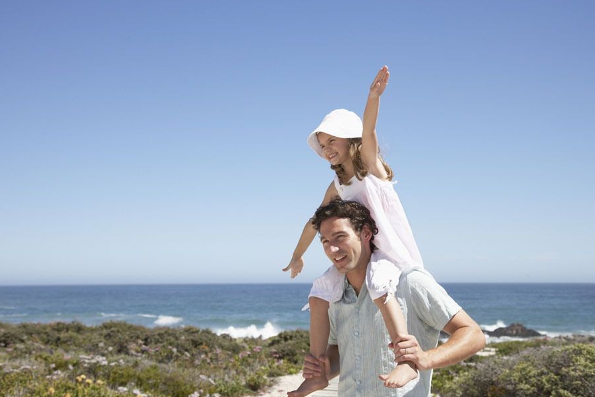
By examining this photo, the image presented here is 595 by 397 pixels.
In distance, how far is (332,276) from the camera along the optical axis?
216 cm

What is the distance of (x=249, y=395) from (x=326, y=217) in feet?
26.2

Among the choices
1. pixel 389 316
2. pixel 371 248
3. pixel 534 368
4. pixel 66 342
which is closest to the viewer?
pixel 389 316

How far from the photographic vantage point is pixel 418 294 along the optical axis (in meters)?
1.89

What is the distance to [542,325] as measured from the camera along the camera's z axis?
3951cm

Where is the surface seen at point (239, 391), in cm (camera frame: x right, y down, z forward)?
(-104, 348, 897)

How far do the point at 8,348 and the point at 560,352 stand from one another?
12.7 m

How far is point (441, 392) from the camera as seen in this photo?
9375 millimetres

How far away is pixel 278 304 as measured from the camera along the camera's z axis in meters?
57.9

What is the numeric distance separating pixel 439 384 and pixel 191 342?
657 cm

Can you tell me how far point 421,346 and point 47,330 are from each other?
15.7m

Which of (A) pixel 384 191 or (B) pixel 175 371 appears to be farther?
(B) pixel 175 371

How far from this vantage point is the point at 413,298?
6.29 ft

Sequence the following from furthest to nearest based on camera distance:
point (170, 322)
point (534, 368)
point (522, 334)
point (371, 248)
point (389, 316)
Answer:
point (170, 322) → point (522, 334) → point (534, 368) → point (371, 248) → point (389, 316)

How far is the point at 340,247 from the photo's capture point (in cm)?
203

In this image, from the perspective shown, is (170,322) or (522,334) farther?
(170,322)

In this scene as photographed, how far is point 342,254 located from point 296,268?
2.93 ft

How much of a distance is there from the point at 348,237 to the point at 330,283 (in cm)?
25

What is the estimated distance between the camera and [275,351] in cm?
1316

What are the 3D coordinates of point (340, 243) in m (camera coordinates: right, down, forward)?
(0.17, 0.18, 2.03)

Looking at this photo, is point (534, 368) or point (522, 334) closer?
point (534, 368)

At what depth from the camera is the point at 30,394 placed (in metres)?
5.12

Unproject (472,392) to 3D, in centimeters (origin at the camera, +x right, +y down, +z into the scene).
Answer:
(308, 341, 883)
